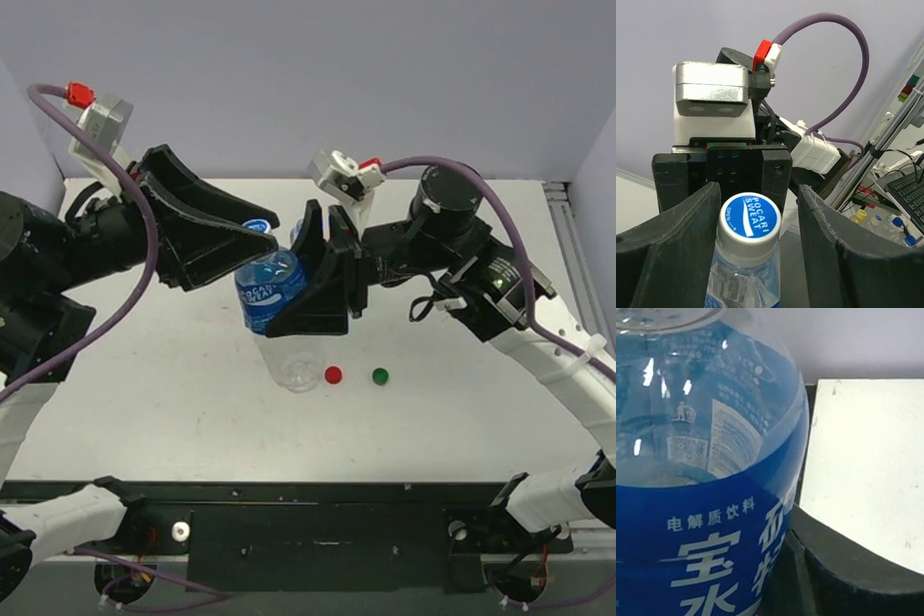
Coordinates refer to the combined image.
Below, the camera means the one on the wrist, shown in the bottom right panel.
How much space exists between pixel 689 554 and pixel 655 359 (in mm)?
34

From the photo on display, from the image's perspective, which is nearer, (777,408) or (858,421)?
(777,408)

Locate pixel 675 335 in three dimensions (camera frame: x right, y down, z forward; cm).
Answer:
(-1.5, -2.1, 7.4)

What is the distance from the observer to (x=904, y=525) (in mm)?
641

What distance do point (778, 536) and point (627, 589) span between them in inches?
1.19

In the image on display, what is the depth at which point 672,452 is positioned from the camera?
7.4 cm

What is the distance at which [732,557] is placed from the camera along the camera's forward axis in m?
0.087

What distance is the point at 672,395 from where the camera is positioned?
7.4 centimetres

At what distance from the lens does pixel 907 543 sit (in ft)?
2.054

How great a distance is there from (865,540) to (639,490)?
586 millimetres

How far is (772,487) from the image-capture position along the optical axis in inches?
3.34

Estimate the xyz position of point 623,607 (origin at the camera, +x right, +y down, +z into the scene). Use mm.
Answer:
(-28, 28, 88)

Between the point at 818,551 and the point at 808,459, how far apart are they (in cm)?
63.3

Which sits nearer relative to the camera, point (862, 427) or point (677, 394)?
point (677, 394)

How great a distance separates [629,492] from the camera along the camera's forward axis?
0.073 metres

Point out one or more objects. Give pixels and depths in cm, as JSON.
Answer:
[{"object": "blue-labelled bottle", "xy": [661, 494], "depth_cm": 7.4}]

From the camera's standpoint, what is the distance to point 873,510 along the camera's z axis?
2.165 ft

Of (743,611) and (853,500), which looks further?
(853,500)
